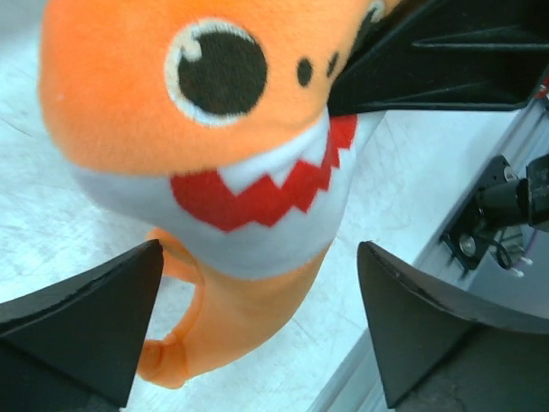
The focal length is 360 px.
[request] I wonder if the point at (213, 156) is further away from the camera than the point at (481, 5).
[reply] No
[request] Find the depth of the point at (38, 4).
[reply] Depth: 313 mm.
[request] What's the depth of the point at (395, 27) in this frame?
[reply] The camera is 113 mm from the point at (395, 27).
